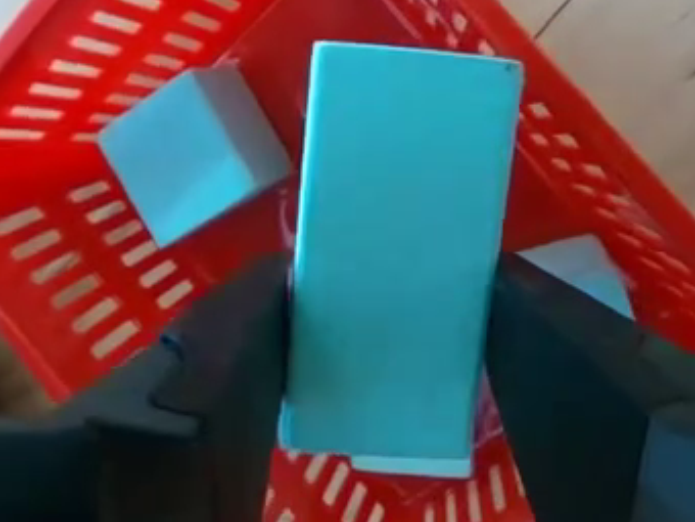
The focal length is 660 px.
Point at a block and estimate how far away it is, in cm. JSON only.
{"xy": [193, 150], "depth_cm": 14.4}
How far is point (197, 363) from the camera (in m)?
0.067
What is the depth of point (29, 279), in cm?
14.1
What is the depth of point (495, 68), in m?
0.088
